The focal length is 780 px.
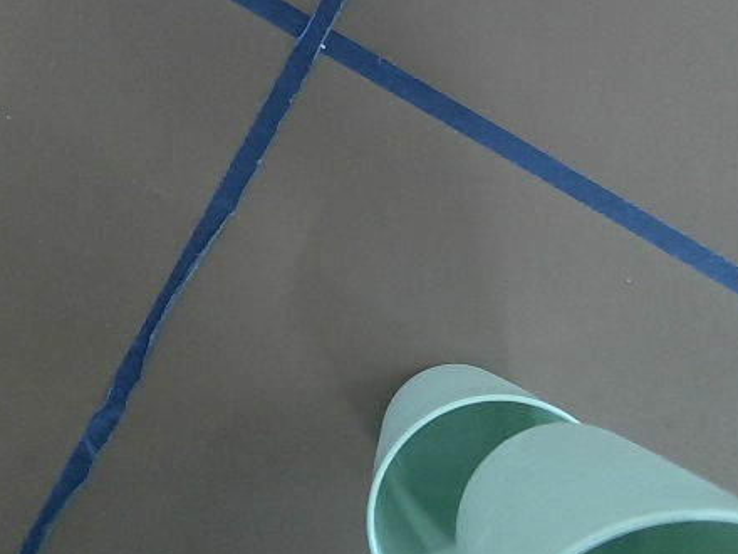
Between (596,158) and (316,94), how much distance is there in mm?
112

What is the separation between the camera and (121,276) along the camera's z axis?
11.71 inches

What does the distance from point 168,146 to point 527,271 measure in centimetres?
14.5

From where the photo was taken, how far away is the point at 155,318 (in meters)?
0.300

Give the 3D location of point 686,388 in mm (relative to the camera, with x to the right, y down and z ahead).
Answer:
(131, 46, 316)

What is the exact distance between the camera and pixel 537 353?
31.0 centimetres

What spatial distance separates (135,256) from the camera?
0.297 m

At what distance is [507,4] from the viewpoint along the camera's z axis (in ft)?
0.961

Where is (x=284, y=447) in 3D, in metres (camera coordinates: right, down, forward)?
(-0.033, 0.066, 0.309)

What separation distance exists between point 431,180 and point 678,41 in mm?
113

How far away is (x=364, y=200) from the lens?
0.299 m

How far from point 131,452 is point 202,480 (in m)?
0.029

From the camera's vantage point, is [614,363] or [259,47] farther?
[614,363]

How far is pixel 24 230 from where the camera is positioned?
0.294m

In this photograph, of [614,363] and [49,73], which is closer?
[49,73]

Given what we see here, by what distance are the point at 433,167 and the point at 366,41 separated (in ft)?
0.176

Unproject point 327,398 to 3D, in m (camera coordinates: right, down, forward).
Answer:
(-0.016, 0.047, 0.307)

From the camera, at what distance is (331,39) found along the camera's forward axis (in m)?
0.291

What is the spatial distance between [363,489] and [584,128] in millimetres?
167

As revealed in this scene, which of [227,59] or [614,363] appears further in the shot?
[614,363]

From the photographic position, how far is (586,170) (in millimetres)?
302
